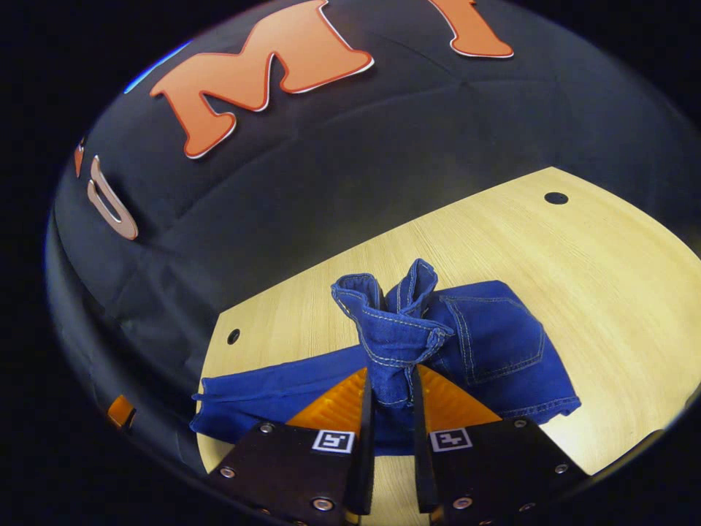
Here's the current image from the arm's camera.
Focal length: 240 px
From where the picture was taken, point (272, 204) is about 40 centimetres away.
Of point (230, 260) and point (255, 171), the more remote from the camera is point (230, 260).
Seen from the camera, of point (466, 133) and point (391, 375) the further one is point (466, 133).
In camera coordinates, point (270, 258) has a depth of 49 centimetres.
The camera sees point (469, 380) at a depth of 14 centimetres.
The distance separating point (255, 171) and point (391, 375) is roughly 39 centimetres.
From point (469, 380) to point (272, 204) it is 42 centimetres.
